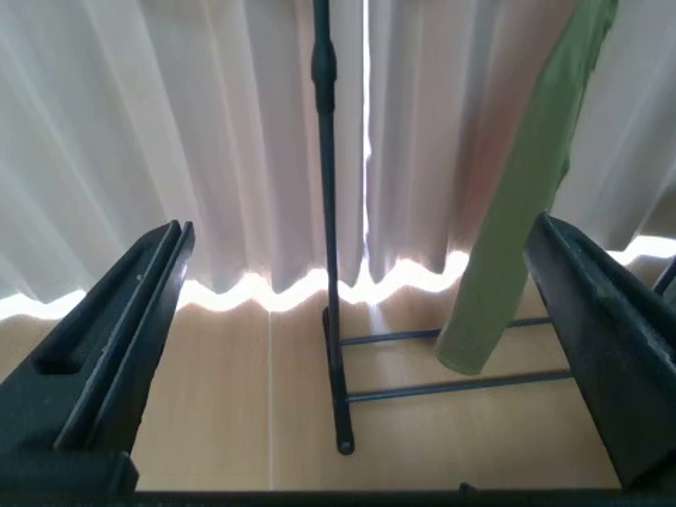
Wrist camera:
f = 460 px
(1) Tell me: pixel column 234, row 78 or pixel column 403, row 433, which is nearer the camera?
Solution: pixel column 234, row 78
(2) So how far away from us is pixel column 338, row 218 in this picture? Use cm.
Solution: 114.0
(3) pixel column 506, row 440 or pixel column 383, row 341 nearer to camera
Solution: pixel column 506, row 440
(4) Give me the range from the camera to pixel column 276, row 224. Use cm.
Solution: 112.6
